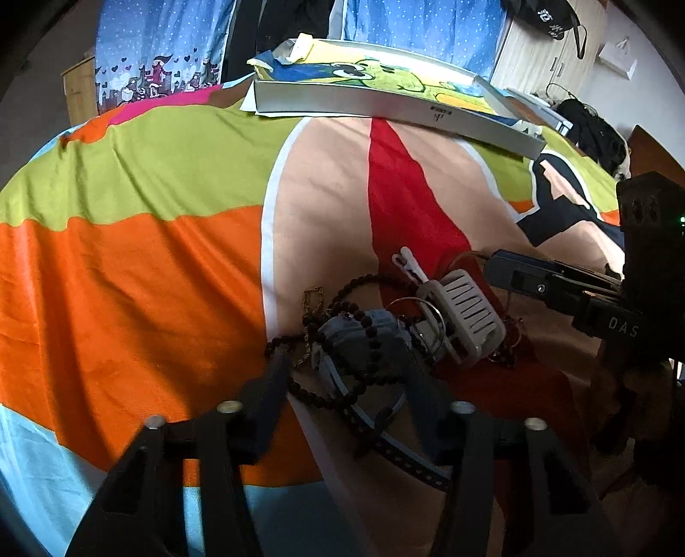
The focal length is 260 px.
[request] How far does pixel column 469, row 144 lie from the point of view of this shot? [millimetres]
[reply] 247 millimetres.
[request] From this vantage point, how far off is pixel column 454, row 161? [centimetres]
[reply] 24.4 centimetres.
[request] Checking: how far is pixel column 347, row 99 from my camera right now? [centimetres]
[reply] 19.7 centimetres.
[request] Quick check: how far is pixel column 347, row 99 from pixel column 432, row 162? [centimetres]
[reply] 10.6 centimetres.
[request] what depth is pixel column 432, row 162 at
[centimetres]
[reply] 23.6 centimetres.
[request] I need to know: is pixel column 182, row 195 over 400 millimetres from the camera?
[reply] No.
